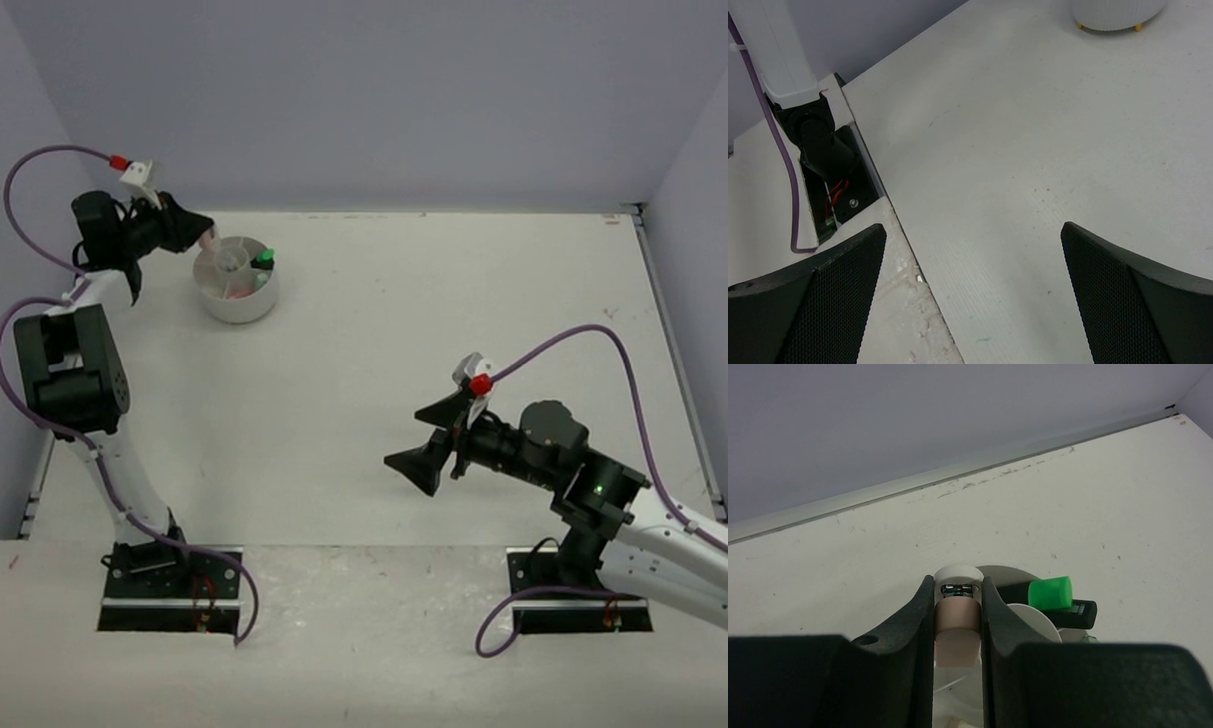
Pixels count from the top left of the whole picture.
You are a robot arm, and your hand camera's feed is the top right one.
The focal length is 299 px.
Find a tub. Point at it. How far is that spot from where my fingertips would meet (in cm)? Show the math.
Where the fingertips would meet: at (973, 222), depth ≈ 14.9 cm
Tub: at (1118, 14), depth ≈ 41.4 cm
Forward = object depth − fingertip depth = 41.4 − 14.9 = 26.5 cm
Right of the fingertips ≈ 20.1 cm
Down from the fingertips ≈ -26.0 cm
Distance = √(forward² + right² + down²) = √(26.5² + 20.1² + (-26.0)²) = 42.2 cm
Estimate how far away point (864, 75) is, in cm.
63.5
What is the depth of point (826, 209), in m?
0.468
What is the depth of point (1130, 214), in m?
0.323
